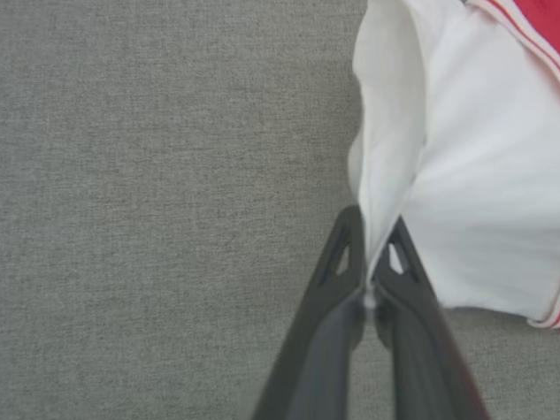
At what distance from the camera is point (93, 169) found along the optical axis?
7.92 inches

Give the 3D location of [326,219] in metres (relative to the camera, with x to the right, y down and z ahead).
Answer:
(0.021, 0.004, 0.192)

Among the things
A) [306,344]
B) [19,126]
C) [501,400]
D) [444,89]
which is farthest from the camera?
[19,126]

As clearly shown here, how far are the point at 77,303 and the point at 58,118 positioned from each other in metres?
0.082

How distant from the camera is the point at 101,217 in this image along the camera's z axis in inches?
7.75

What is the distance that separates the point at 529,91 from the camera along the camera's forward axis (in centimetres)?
13.6

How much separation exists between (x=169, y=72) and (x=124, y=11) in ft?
0.135

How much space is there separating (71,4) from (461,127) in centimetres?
19.7

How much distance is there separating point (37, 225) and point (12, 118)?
0.168 feet

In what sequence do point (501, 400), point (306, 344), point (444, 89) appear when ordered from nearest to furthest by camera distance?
point (306, 344) < point (444, 89) < point (501, 400)

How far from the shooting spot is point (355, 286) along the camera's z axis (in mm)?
79

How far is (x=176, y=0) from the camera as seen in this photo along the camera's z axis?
0.217 meters

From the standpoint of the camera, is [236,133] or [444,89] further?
[236,133]

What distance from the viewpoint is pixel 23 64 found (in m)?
0.214

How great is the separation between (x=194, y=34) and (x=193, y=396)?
162 mm

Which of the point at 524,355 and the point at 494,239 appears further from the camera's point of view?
the point at 524,355

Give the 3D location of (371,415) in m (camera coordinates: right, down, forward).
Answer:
(0.038, 0.087, 0.181)

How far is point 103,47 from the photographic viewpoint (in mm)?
213

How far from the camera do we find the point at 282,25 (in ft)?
0.694

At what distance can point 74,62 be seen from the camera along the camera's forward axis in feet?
0.697

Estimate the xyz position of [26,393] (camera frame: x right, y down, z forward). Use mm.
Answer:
(-99, 72, 188)

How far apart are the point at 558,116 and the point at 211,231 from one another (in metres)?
0.143
